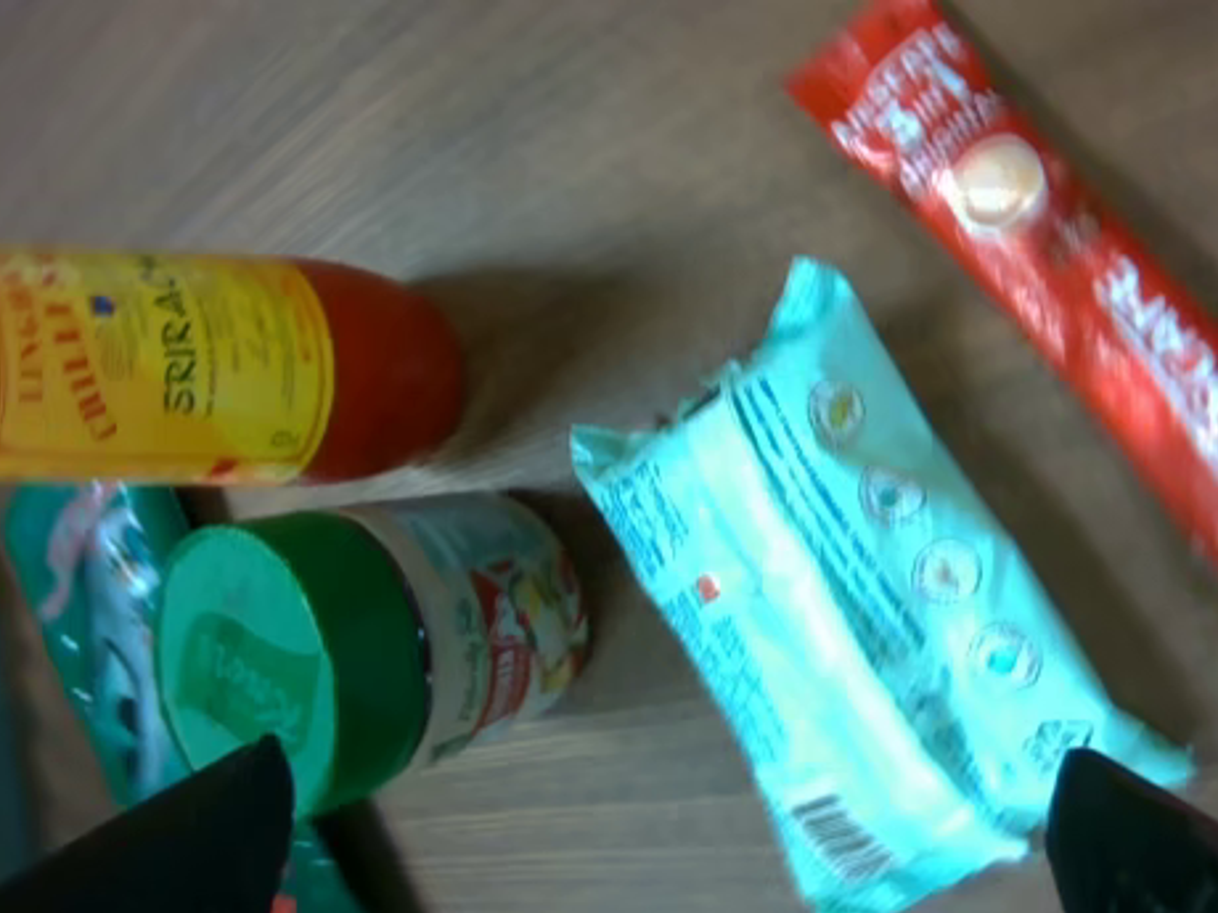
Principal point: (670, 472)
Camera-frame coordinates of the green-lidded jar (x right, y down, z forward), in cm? (-5.9, 3.1, 17.1)
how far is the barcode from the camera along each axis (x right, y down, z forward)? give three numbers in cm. (3.5, 7.3, 16.8)
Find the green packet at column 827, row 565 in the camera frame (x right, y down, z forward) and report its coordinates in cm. (2.9, 1.7, 16.0)
